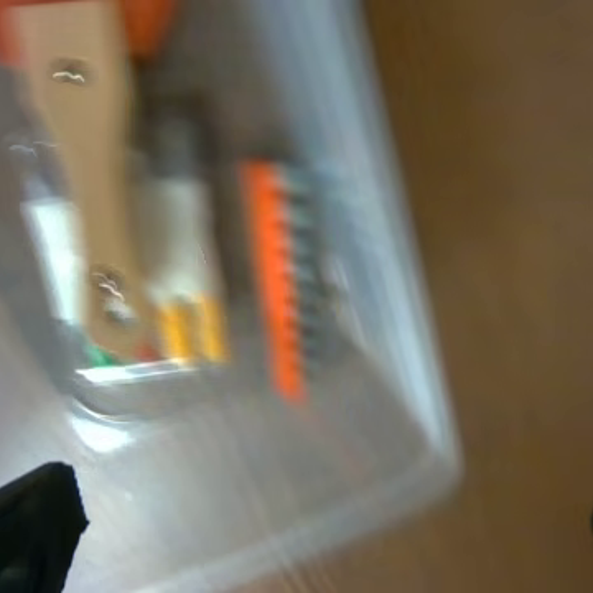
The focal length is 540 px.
1. quick one: in the image, would the container at 234,480 go down or up to get to the cream handle at 66,35?
up
2. If the goal is to move the gripper toward the container at 234,480, is the correct sideways direction left or right?
left
3. If someone dragged the cream handle at 66,35 to the container at 234,480, would that drag bring the object closer to the camera or farther from it?
farther
4. Compared with the container at 234,480, which side is the cream handle at 66,35 on in the image, left or right?
left
